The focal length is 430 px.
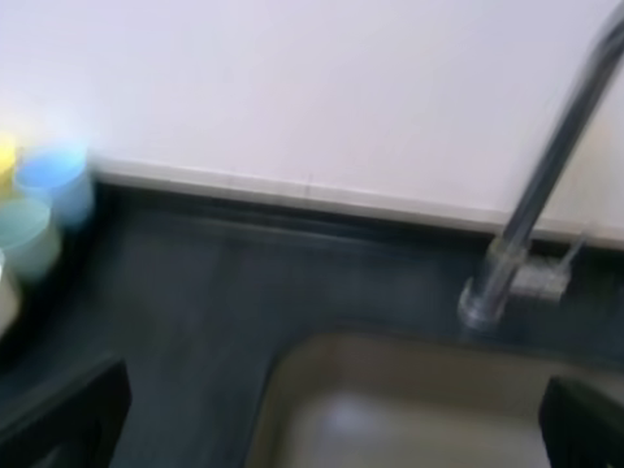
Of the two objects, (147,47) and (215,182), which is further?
(215,182)

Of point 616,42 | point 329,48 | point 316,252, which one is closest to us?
point 616,42

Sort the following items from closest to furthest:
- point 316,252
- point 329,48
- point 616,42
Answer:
point 616,42 → point 329,48 → point 316,252

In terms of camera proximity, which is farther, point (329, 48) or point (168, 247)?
point (168, 247)

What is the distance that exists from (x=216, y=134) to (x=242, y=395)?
11.27 inches

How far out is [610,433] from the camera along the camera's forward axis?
0.070 metres

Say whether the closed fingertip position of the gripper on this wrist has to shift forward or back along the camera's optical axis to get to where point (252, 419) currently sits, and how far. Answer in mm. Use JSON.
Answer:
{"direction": "forward", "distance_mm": 289}

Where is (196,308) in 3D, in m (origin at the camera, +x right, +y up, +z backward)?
(-0.122, -0.080, -0.459)

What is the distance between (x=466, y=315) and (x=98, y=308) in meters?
0.392

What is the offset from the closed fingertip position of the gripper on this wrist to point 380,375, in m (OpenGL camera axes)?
(0.067, -0.122, -0.354)

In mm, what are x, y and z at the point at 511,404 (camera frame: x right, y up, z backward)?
(213, -182, -436)

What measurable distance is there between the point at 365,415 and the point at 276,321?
5.33 inches

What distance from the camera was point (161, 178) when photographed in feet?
1.775

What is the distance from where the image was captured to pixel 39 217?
44.8 centimetres

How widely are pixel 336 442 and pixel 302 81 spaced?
0.363 metres

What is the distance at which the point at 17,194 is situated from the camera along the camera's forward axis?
0.462 metres

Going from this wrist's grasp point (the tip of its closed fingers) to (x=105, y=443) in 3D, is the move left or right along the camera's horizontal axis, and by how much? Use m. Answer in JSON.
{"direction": "left", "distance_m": 0.050}

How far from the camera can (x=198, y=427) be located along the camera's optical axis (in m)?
0.385

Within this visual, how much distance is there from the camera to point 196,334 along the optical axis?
440mm

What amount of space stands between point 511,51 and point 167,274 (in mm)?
416

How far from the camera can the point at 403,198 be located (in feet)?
1.678

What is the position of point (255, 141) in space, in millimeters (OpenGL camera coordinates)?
(-64, 106, -492)

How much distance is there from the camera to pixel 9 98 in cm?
51.0

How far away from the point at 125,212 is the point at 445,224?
0.395 meters

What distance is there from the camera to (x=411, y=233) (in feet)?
1.681

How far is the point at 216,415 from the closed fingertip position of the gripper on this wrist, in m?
0.337
